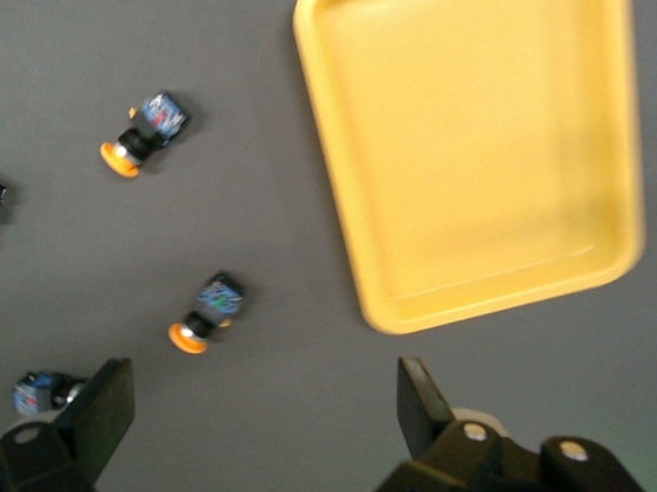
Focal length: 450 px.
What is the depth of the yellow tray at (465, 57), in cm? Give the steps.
Physical span ~ 27.2 cm
Opposite edges: (326, 157), (633, 83)
Span in the image = sqrt((633 - 326)**2 + (157 - 83)**2) = 316 px
Distance from the camera = focal length * physical span / span in the image = 450 * 27.2 / 316 = 38.7 cm
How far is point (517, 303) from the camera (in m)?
0.43
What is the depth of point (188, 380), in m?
0.49
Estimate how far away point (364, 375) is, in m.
0.49
